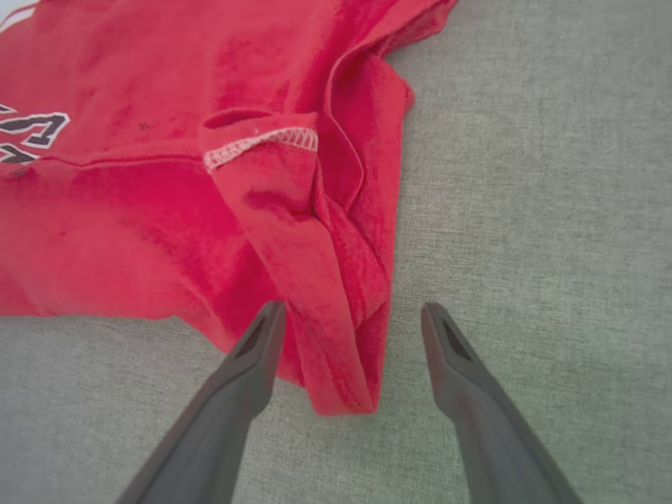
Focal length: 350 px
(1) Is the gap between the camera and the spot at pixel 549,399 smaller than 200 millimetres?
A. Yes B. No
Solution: A. Yes
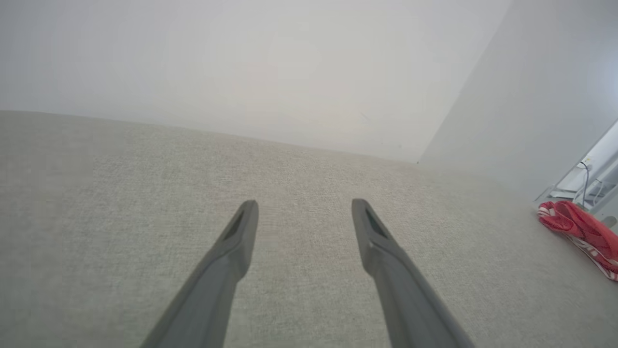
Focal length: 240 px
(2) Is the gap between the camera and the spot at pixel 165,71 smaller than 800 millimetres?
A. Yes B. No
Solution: A. Yes
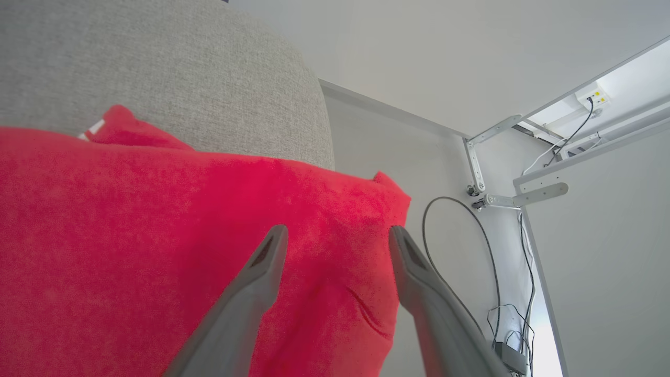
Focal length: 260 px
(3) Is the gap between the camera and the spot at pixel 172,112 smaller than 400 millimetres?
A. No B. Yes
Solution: B. Yes
